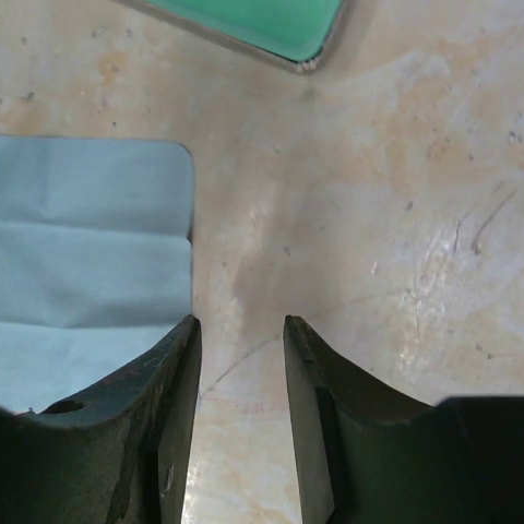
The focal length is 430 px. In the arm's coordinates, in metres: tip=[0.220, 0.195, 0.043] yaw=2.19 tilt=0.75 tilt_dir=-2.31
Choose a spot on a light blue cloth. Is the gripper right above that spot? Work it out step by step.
Light blue cloth: pixel (57, 245)
Going straight down, the gripper lands at: (261, 301)
Offset right in the image ≈ -0.095 m
Offset up in the image ≈ 0.021 m
Image right, in the arm's axes = (cos(yaw), sin(yaw)) = (cos(2.19), sin(2.19)) = (-0.580, 0.814)
Image up, in the arm's axes = (-sin(yaw), cos(yaw)) = (-0.814, -0.580)
Move = offset right × image right + offset up × image up = -0.095 × (-0.580, 0.814) + 0.021 × (-0.814, -0.580) = (0.038, -0.090) m
Target = tip + move = (0.220, 0.195) + (0.038, -0.090) = (0.258, 0.105) m
Distance to move = √(0.038² + (-0.090)²) = 0.098 m
Lined up (within 0.02 m)? 0.098 ≥ 0.02, so no
